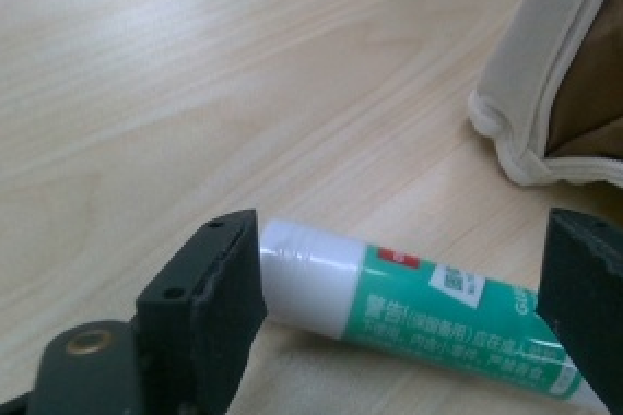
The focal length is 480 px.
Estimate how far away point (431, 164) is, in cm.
16.7
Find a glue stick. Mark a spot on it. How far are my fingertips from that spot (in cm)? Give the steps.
Where the fingertips would meet: at (399, 239), depth ≈ 11.2 cm
Glue stick: at (350, 291), depth ≈ 11.3 cm
Forward = object depth - fingertip depth = 11.3 - 11.2 = 0.1 cm
Right of the fingertips ≈ -1.1 cm
Down from the fingertips ≈ 1.3 cm
Distance = sqrt(forward^2 + right^2 + down^2) = sqrt(0.1^2 + (-1.1)^2 + 1.3^2) = 1.7 cm
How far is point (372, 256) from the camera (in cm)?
11.7
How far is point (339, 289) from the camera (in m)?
0.113
